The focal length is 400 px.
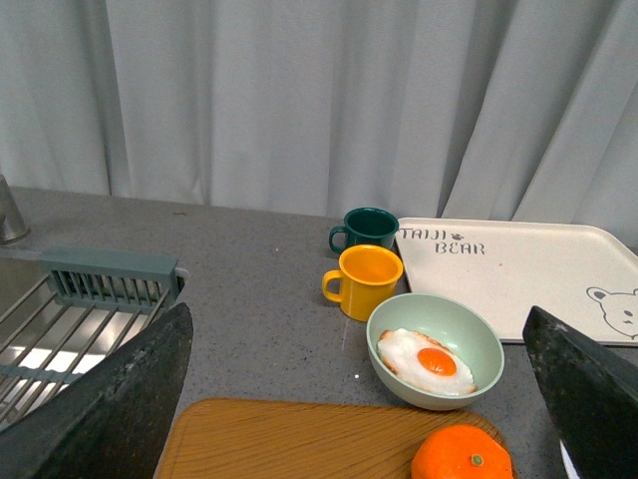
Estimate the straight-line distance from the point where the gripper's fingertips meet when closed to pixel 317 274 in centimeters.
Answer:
46.4

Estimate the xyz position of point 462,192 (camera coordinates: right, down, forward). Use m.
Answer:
(0.233, -0.086, 0.644)

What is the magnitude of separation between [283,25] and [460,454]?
1.759 ft

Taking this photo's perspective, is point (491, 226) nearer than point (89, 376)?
No

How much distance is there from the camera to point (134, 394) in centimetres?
7.3

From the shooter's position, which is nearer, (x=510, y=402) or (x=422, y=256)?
(x=510, y=402)

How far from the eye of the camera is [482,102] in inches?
22.02

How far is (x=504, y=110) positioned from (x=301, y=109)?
0.29 m

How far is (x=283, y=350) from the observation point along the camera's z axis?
444 mm

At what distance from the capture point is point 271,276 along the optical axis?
0.56 meters

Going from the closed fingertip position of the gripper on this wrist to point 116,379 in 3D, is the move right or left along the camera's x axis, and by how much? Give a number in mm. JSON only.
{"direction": "left", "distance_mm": 46}

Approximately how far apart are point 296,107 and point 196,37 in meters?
0.17

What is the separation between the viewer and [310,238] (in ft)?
2.12

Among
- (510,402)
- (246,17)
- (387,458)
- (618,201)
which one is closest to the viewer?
(387,458)

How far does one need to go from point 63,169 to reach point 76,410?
0.78 meters

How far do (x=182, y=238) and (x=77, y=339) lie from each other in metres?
0.20

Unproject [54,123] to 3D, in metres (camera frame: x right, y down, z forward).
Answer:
(-0.435, -0.201, 0.650)

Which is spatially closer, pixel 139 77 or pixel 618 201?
pixel 139 77

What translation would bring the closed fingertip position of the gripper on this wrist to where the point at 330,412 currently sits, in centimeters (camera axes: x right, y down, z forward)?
(0.1, 13.6, 26.5)

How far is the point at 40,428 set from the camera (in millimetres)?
60

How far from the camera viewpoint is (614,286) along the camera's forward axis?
1.887 ft

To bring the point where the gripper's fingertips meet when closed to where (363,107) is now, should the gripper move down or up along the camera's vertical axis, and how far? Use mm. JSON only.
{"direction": "up", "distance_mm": 225}

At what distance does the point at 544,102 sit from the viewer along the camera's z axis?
568 millimetres

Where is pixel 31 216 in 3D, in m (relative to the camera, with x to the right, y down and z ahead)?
(-0.480, -0.049, 0.660)

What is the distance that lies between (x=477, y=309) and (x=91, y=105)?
67.0cm

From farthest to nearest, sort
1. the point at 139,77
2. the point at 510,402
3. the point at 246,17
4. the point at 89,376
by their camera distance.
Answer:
the point at 139,77 → the point at 246,17 → the point at 510,402 → the point at 89,376

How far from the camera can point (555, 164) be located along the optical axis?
601mm
